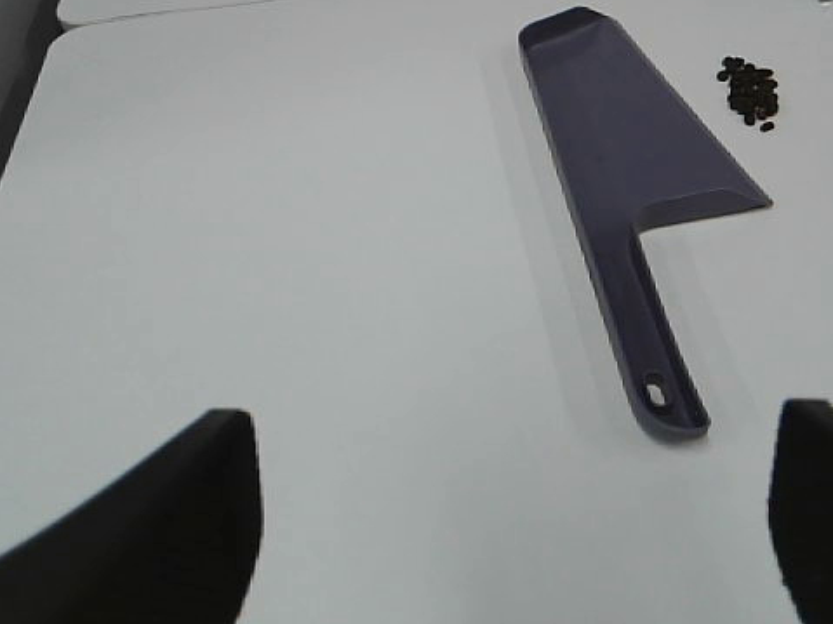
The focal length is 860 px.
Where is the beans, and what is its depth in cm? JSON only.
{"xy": [750, 87], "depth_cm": 55.7}
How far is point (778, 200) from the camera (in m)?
0.492
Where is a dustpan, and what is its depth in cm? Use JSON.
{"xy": [628, 148], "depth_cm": 52.6}
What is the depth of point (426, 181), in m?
0.522
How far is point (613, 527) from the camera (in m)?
0.369
